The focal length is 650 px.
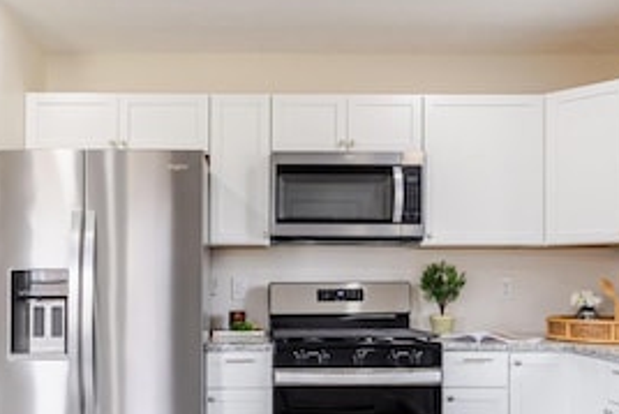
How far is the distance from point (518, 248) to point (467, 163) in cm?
63

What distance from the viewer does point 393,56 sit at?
3887 millimetres

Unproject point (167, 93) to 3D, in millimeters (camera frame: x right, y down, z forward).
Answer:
(-791, -607, 3636)

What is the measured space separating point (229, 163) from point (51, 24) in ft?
3.72

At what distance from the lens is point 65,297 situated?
283 centimetres

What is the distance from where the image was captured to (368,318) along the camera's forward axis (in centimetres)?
354

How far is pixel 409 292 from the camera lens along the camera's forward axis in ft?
11.8

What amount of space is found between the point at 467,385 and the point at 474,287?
2.64 ft

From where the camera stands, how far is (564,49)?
12.7 feet

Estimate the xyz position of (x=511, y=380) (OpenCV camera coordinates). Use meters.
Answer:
(0.96, 0.83, 3.05)

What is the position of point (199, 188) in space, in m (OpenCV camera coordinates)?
(-0.50, -0.07, 2.92)

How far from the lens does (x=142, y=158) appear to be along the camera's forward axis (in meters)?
2.91

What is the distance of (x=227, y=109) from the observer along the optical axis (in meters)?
3.41

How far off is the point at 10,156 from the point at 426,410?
2214 mm

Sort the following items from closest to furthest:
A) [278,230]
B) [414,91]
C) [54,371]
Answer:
[54,371] < [278,230] < [414,91]

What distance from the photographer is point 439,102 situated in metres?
3.51

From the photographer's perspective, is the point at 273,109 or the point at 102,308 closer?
the point at 102,308

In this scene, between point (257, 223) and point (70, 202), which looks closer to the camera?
point (70, 202)

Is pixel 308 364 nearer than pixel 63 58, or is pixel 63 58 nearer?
pixel 308 364

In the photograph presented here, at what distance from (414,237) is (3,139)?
2.06 metres

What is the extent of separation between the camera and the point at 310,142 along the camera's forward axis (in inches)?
135

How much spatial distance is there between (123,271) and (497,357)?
5.87 feet

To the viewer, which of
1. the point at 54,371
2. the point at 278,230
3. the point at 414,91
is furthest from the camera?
the point at 414,91
